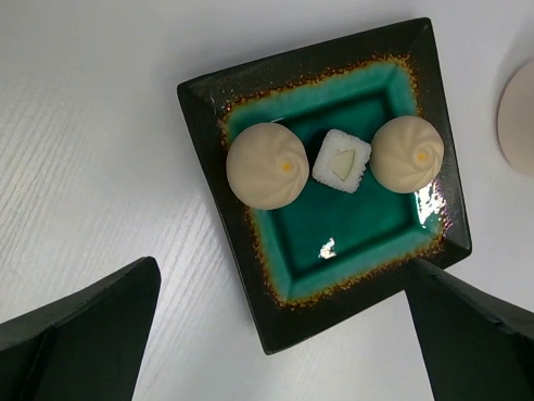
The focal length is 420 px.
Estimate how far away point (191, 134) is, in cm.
27.2
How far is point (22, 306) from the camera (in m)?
0.274
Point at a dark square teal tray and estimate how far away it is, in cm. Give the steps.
Pixel: (317, 259)
Endpoints: (301, 49), (380, 300)
Size in pixels = sqrt((380 - 301)^2 + (300 - 49)^2) = 263 px
Real size ≈ 20.5 cm
Distance from the camera = focal length * real size / size in pixels = 420 * 20.5 / 263 = 32.7 cm
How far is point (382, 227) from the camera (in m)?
0.356
